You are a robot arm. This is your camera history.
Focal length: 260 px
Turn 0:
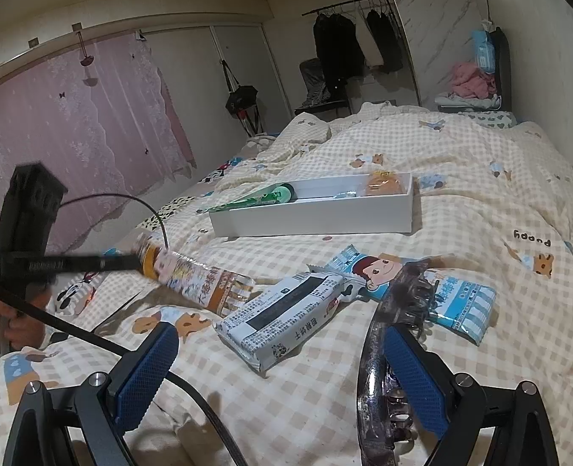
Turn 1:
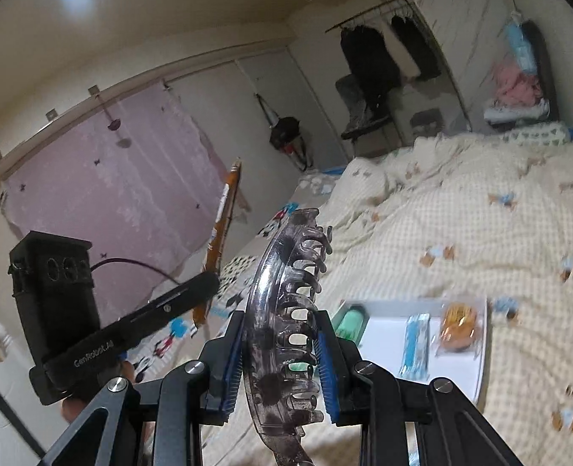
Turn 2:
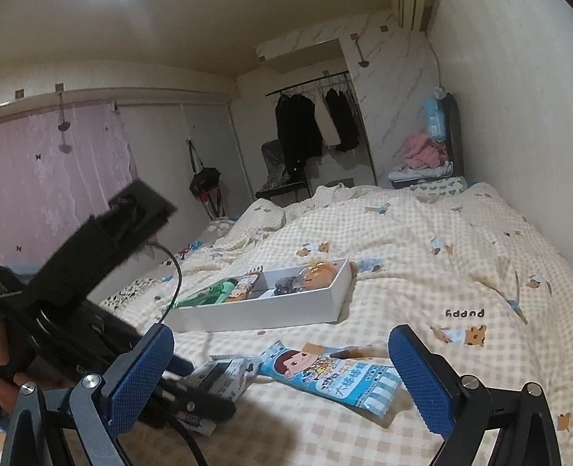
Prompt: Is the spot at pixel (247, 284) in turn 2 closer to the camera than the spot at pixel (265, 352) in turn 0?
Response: No

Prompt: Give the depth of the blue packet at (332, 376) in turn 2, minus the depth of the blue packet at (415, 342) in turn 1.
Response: -16.3 centimeters

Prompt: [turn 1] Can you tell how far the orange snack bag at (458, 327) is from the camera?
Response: Roughly 28.2 centimeters

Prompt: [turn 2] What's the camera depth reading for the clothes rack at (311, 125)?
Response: Roughly 238.3 centimeters

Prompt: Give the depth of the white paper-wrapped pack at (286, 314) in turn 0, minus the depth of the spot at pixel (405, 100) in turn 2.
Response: -160.2 centimeters

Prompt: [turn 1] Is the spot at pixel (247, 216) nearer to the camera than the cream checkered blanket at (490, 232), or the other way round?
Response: The cream checkered blanket at (490, 232)

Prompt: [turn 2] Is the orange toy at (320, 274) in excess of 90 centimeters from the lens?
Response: No

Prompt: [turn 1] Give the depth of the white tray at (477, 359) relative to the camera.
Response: Roughly 24.6 centimeters

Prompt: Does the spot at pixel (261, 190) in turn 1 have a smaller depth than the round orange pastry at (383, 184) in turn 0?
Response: No

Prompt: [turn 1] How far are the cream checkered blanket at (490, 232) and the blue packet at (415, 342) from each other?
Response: Roughly 27.1 centimeters

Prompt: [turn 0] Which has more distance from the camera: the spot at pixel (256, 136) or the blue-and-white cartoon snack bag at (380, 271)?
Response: The spot at pixel (256, 136)

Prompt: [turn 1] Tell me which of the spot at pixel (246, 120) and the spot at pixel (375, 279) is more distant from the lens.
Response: The spot at pixel (246, 120)

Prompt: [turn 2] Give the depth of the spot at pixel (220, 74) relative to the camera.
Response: Roughly 240.3 centimeters

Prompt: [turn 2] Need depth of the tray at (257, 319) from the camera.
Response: Roughly 30.2 centimeters

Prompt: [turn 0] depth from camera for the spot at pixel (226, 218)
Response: Roughly 34.9 centimeters

